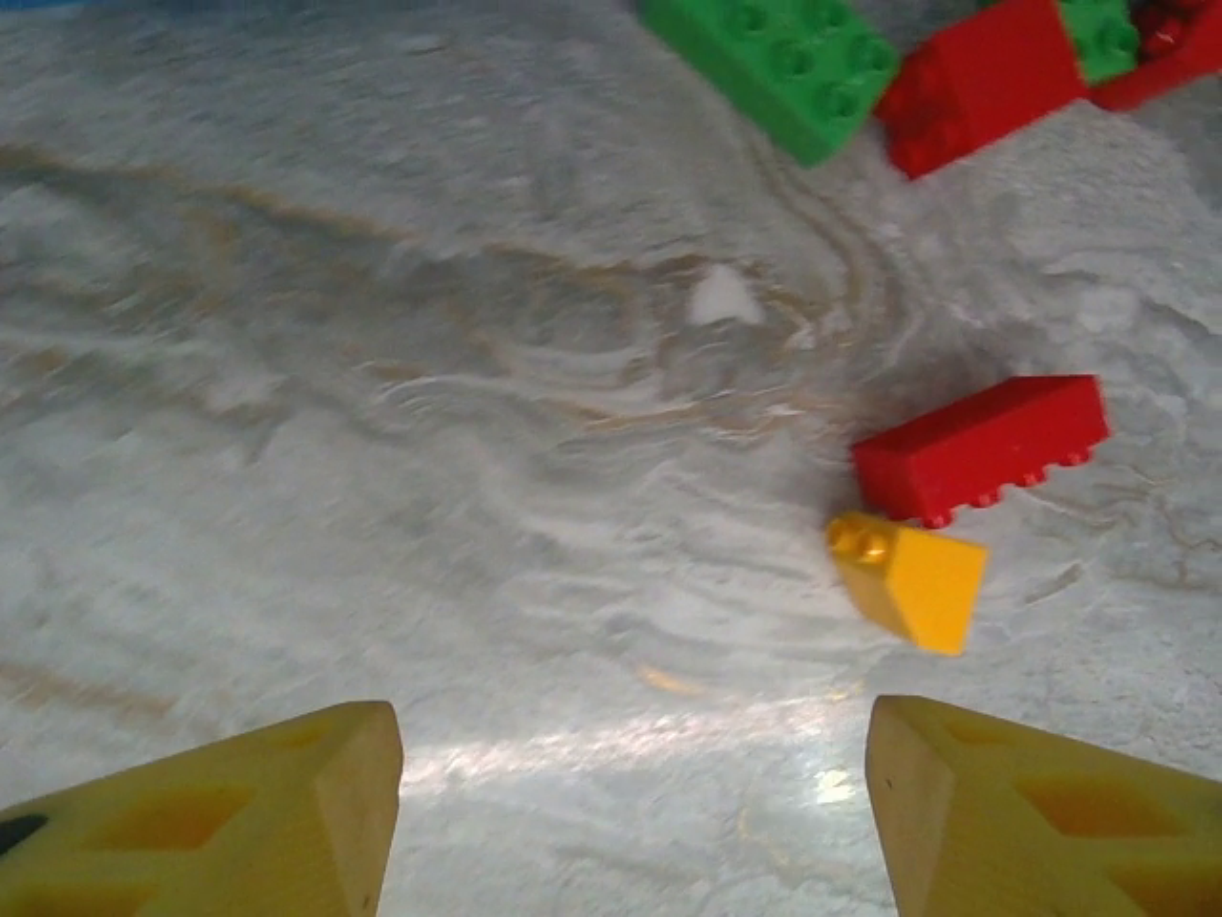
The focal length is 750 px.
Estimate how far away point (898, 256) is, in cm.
22.6
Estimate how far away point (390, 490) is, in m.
0.20
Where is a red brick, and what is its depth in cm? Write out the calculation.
Pixel: (978, 446)
Opposite edges: (863, 499), (1103, 399)
Span in pixels = √((1103 − 863)² + (499 − 399)²) = 260 px
True span ≈ 7.1 cm
Distance = focal length × true span ÷ span in pixels = 750 × 7.1 ÷ 260 = 20.5 cm
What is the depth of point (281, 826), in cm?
6.4
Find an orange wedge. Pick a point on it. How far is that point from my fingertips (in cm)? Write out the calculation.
Where the fingertips would meet: at (630, 741), depth ≈ 9.3 cm
Orange wedge: at (913, 581), depth ≈ 20.1 cm
Ahead = object depth − fingertip depth = 20.1 − 9.3 = 10.8 cm
Right of the fingertips ≈ 7.7 cm
Down from the fingertips ≈ -0.2 cm
Straight-line distance = √(ahead² + right² + down²) = √(10.8² + 7.7² + (-0.2)²) = 13.3 cm
